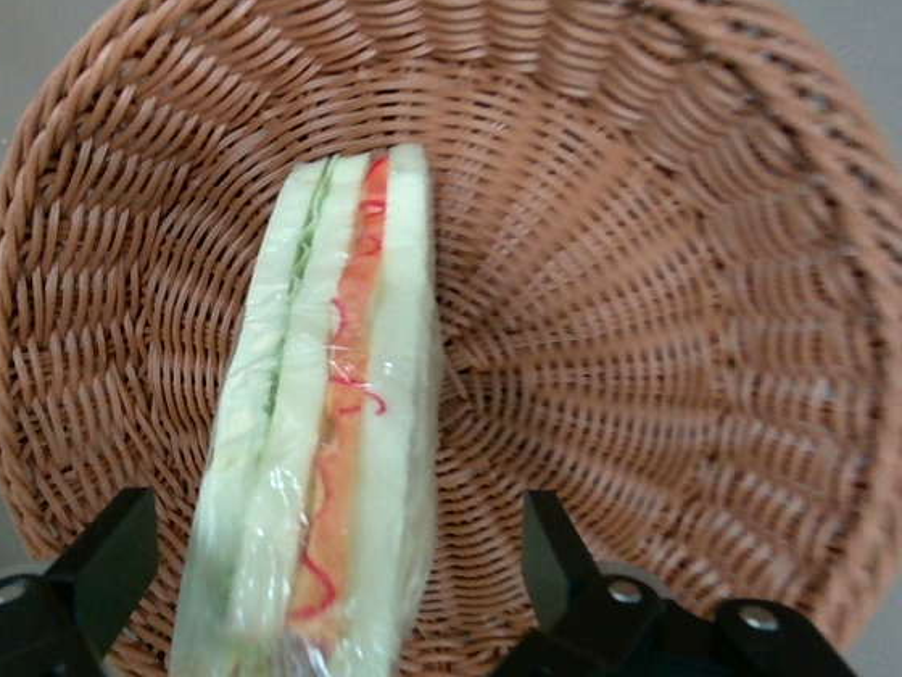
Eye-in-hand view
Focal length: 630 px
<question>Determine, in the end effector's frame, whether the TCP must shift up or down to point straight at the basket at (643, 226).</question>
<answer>up</answer>
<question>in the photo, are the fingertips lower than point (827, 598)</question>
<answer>no</answer>
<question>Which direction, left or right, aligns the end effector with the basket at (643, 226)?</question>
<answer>right</answer>
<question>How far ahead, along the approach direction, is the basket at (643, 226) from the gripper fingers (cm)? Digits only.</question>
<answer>5.6</answer>
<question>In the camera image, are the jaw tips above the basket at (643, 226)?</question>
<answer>no</answer>
